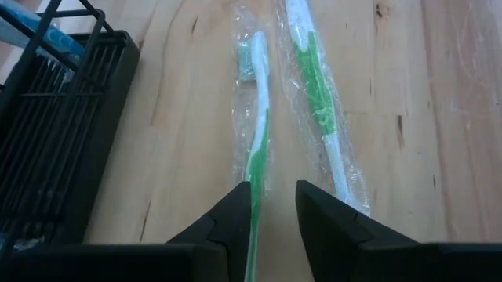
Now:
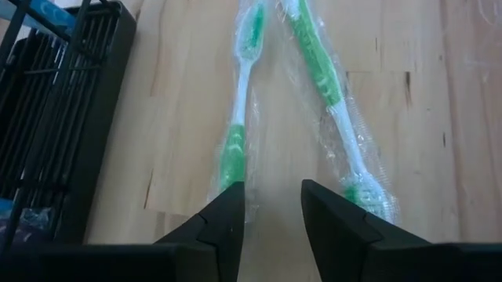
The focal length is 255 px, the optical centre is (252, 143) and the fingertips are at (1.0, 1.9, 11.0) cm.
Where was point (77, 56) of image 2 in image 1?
[81, 82]
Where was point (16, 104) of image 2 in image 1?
[9, 127]
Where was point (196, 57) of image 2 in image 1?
[199, 89]
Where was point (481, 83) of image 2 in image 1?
[465, 130]
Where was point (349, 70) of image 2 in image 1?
[347, 111]
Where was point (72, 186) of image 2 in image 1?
[67, 210]
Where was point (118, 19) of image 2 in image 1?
[123, 49]
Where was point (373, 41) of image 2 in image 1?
[368, 85]
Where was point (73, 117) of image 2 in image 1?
[70, 143]
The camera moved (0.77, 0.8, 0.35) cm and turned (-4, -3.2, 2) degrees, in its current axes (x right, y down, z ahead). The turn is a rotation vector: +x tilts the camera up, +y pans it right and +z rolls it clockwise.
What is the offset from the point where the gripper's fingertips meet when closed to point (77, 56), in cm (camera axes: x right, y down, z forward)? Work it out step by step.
Same point in image 1: (81, 82)
Lens distortion: small
With the camera's turn undone = (81, 82) rotated by (4, 3.2, -2) degrees = (96, 71)
Shift in x = 96 - 77 = 19 px
Pixels from centre = 96 - 252 = -156 px
Depth = (focal length * move right - pixels from centre * move ahead) / shift = (255 * 0.77 - (-156) * 0.35) / 19 = (196.35 - (-54.6)) / 19 = 250.95 / 19 = 13.2 cm
Right of the camera ~ -9.2 cm
Down from the camera ~ -4.6 cm
Offset = (right, down, depth) - fingertips = (-9.2, -4.6, 13.2) - (1.0, 1.9, 11.0) = (-10.2, -6.5, 2.2) cm
If I closed now, would that point be between the fingertips? no
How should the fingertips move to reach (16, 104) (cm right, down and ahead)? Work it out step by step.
Same point in image 1: (9, 127)
Lens distortion: small
With the camera's turn undone = (9, 127) rotated by (4, 3.2, -2) degrees = (33, 118)
Shift in x = 33 - 16 = 17 px
Pixels from centre = 33 - 252 = -219 px
Depth = (focal length * move right - pixels from centre * move ahead) / shift = (255 * 0.77 - (-219) * 0.35) / 17 = (196.35 - (-76.65)) / 17 = 273 / 17 = 16.1 cm
Right of the camera ~ -15.2 cm
Down from the camera ~ -2.5 cm
Offset = (right, down, depth) - fingertips = (-15.2, -2.5, 16.1) - (1.0, 1.9, 11.0) = (-16.2, -4.4, 5.1) cm
If I closed now, would that point be between the fingertips? no
